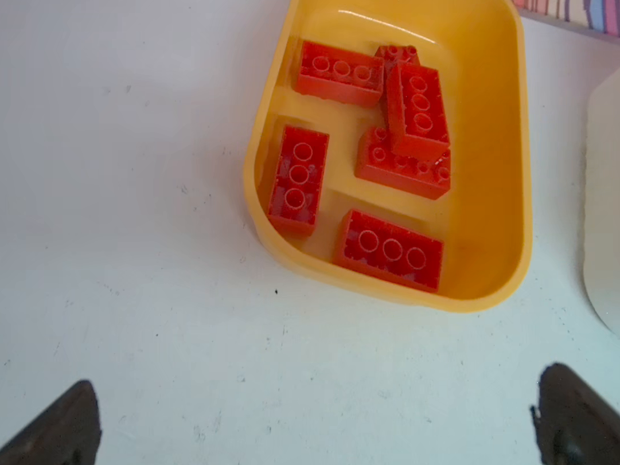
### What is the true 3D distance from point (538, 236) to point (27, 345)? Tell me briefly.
Straight-line distance, point (538, 236) to point (27, 345): 34.5 cm.

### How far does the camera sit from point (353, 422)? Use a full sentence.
The picture puts point (353, 422) at a depth of 24.0 cm.

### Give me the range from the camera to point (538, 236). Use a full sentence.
From where the picture was taken, point (538, 236) is about 30.3 cm away.

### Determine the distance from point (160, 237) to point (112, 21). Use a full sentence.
Measured point to point, point (160, 237) and point (112, 21) are 16.9 cm apart.

